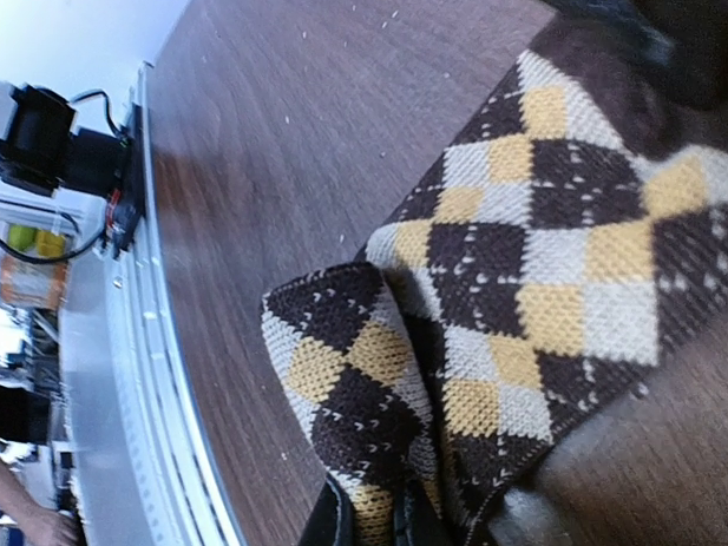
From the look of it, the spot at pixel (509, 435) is 0.076 m from the camera.
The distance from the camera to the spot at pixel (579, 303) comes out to 0.066 m.
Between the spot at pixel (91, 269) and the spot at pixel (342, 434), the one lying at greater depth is the spot at pixel (91, 269).
